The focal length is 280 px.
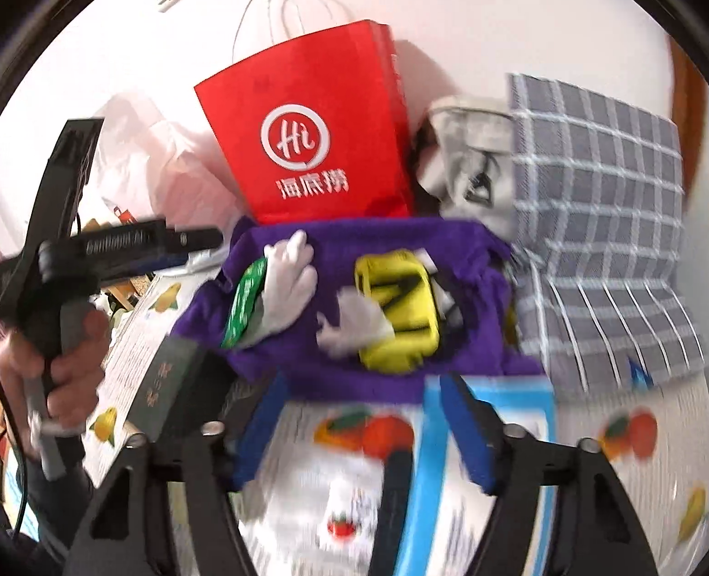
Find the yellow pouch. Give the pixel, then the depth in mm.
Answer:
(396, 310), 241 mm

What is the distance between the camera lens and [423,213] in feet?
1.201

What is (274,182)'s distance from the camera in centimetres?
34.0

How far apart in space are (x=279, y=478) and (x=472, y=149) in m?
0.374

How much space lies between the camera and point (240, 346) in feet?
0.930

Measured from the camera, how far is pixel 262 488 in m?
0.188

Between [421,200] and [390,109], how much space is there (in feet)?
0.455

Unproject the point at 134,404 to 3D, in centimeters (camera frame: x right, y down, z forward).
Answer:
(-22.4, 11.4, 20.1)

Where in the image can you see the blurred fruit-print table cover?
(631,429)

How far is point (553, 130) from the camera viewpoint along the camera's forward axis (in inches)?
6.79

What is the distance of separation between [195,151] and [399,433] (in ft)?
1.835

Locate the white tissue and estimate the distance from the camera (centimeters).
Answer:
(352,326), 22.9 centimeters

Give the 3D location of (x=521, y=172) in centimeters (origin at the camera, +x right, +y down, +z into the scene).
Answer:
(14.7, -10.5, 20.3)

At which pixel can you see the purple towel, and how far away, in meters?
(384, 240), 0.345 meters

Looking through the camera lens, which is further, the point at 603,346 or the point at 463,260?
the point at 463,260

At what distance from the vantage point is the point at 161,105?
358 millimetres

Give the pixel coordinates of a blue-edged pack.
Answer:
(547, 411)

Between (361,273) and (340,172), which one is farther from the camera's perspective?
(340,172)

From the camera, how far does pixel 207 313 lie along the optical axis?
31.4 cm

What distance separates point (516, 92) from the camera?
0.172 meters

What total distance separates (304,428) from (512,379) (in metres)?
0.173

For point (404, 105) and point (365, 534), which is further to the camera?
point (404, 105)
